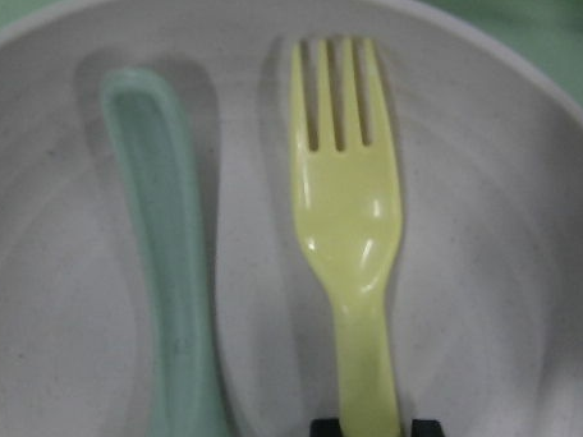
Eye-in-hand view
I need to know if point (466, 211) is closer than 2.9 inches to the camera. no
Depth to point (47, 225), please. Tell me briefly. That's 5.7 inches.
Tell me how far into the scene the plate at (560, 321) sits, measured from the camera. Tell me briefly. About 5.7 inches from the camera.
